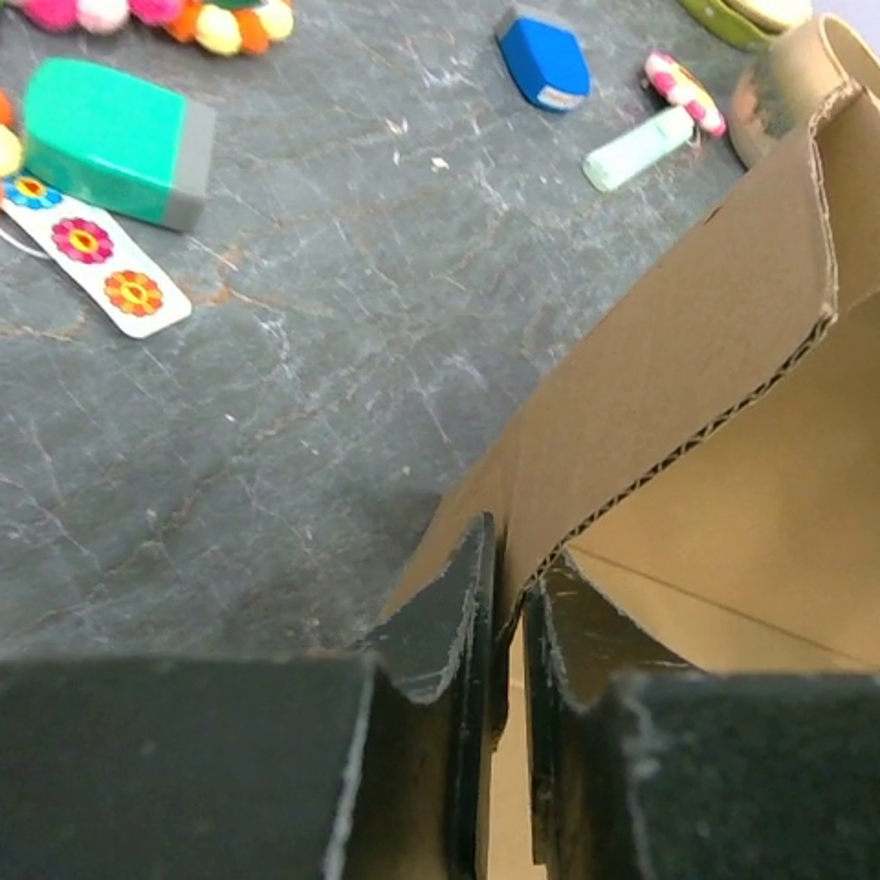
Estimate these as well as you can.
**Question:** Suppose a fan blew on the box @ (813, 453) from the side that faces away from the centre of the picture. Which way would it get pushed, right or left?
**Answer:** Left.

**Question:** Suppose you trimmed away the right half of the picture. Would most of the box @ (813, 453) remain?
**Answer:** No.

